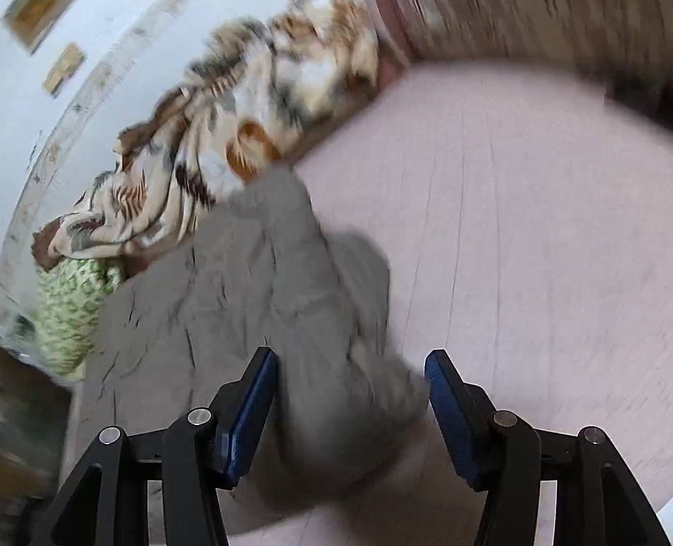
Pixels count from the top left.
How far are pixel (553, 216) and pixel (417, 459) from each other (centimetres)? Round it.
~20 cm
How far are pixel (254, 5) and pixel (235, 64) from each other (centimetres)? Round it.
~23 cm
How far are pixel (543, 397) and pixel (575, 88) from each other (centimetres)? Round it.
~35 cm
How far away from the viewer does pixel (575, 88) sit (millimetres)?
255 mm, roughly.
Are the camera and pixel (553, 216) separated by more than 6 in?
Yes.
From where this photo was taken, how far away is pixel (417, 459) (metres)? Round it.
Close to 0.17 m.
